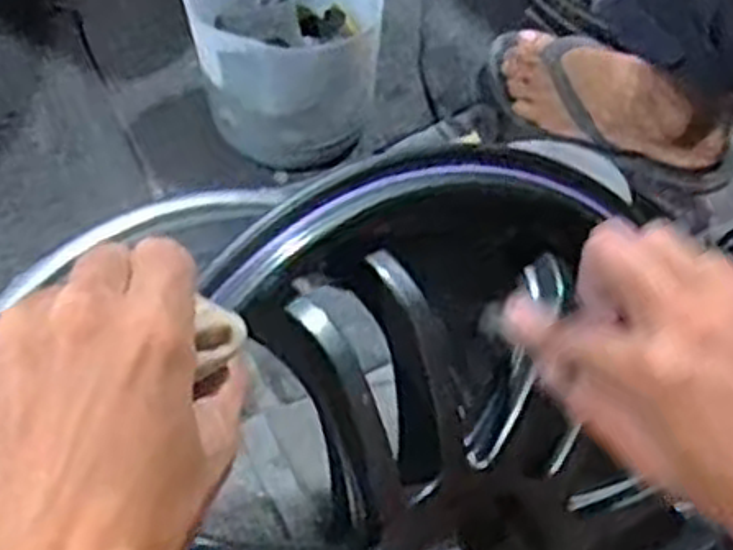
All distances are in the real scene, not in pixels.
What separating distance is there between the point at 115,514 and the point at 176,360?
0.049m

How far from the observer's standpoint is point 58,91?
1076mm

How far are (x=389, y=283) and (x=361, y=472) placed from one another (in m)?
0.078

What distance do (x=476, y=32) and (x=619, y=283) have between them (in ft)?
2.407

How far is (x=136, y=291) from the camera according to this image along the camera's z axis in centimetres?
33.1

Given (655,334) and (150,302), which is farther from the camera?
(655,334)

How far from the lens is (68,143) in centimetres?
103.6

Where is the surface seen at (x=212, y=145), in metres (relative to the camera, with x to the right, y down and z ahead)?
(-0.162, -0.136, 1.120)

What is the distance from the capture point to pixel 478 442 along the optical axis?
0.485m

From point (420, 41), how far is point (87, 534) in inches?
36.19

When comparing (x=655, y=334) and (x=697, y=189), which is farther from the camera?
(x=697, y=189)

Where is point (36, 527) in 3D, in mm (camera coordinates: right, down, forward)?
(-90, 69, 288)

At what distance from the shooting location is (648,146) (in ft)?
3.274

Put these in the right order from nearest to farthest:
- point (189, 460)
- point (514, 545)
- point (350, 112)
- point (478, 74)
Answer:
point (189, 460) < point (514, 545) < point (350, 112) < point (478, 74)

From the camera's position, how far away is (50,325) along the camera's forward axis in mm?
311

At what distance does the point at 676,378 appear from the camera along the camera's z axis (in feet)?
1.350

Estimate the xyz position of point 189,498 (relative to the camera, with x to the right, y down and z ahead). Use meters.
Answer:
(-0.053, 0.067, 0.317)

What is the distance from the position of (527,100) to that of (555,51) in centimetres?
5.5

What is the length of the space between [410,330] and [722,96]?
20.64 inches

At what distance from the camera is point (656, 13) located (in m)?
0.804

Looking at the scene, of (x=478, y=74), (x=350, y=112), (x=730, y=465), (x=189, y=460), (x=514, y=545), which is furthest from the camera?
(x=478, y=74)

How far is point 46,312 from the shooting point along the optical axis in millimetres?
314

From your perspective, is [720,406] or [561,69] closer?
[720,406]
